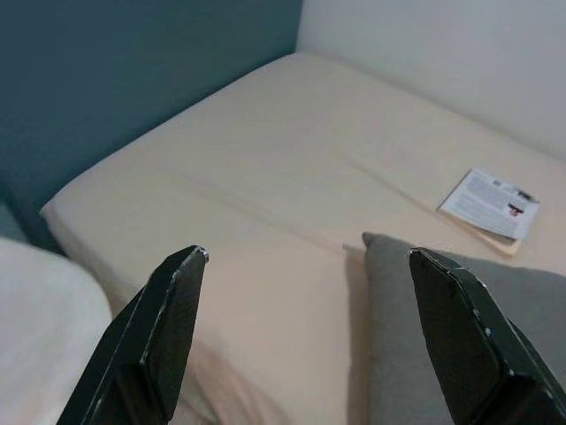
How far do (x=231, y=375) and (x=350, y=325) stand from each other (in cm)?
17.0

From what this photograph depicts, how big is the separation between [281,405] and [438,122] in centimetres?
73.9

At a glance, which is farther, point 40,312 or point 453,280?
point 40,312

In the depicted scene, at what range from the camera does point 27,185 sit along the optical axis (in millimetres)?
580

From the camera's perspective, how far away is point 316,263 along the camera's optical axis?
56.0 centimetres

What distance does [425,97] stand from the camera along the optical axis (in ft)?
3.079

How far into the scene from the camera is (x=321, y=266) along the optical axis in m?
0.557

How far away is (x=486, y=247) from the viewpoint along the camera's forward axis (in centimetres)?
62.8

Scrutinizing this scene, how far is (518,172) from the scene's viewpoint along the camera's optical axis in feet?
2.612

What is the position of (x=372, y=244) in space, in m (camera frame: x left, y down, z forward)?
(-0.122, 0.047, 0.507)

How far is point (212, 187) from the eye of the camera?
64.1 cm

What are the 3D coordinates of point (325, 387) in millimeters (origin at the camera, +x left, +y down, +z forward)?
(-49, 213, 436)

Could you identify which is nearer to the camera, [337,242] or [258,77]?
[337,242]

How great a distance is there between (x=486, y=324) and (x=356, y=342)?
436 millimetres

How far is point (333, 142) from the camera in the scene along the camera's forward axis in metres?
0.782

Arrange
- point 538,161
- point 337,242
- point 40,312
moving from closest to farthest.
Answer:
point 40,312 → point 337,242 → point 538,161

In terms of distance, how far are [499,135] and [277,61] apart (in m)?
0.590

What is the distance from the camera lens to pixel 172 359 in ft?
0.260

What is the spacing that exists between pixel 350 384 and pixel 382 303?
0.349 feet

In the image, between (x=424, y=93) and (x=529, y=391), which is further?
(x=424, y=93)

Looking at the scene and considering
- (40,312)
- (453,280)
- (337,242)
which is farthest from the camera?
(337,242)

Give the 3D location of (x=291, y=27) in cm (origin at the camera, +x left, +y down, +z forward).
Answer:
(-1.4, -46.9, 92.4)

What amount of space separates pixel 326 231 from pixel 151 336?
0.545m
